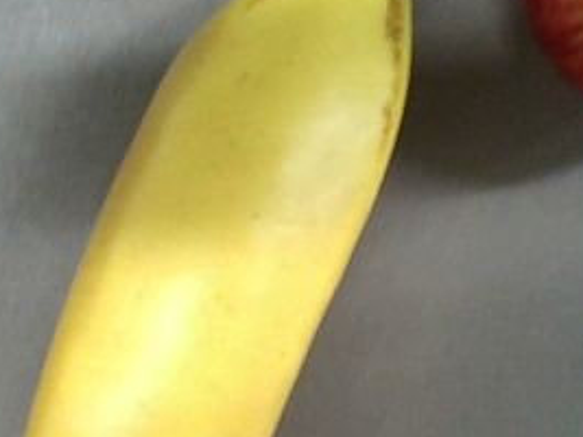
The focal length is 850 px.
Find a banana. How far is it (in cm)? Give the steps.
Position in the image: (239, 202)
Edge pixels: (56, 334), (283, 406)
Size in the image = √((283 − 56)² + (406 − 334)²) = 238 px
True size ≈ 3.4 cm
Depth = focal length × true size / size in the image = 850 × 3.4 / 238 = 12.1 cm
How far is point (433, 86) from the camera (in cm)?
15.5
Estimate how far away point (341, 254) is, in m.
0.120
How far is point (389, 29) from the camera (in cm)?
11.4
